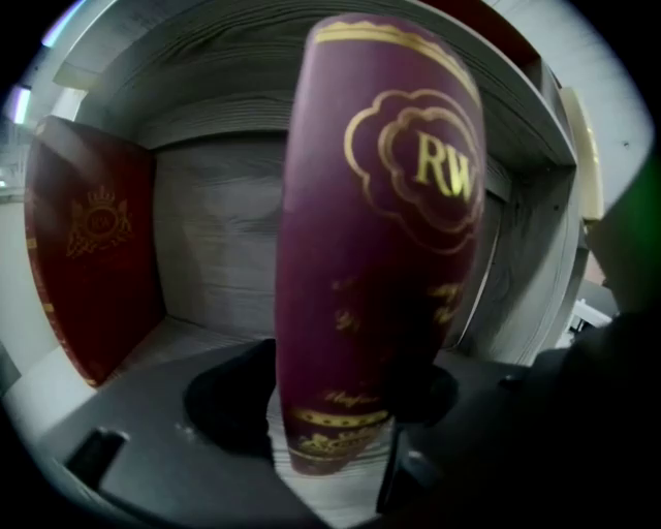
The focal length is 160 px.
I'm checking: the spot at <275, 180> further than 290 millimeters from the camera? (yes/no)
No
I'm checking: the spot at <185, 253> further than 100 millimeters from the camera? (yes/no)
Yes
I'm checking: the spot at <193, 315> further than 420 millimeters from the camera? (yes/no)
No
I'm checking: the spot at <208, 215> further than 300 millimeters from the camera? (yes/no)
No
